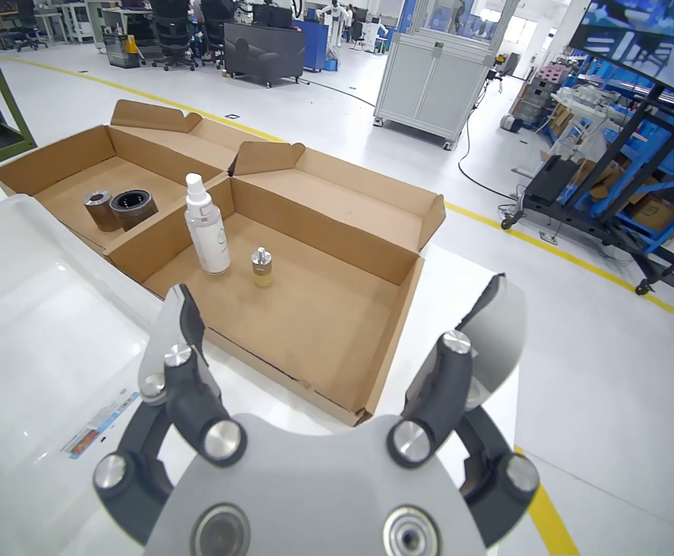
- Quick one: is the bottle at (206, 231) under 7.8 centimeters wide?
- yes
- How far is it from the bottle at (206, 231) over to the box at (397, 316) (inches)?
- About 9.6 inches, straight-line.
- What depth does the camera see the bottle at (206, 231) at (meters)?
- 0.300 meters or so.
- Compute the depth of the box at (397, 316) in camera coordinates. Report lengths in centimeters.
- Roughly 27.7 centimeters from the viewpoint.
